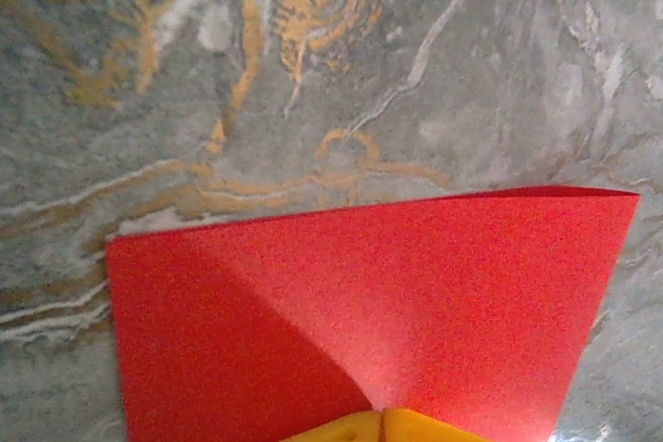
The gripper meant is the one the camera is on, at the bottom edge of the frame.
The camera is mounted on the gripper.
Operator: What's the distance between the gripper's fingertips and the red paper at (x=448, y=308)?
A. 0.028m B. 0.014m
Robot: A.
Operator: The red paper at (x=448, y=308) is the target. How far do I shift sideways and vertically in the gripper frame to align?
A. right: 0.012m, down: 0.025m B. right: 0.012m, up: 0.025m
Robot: B.
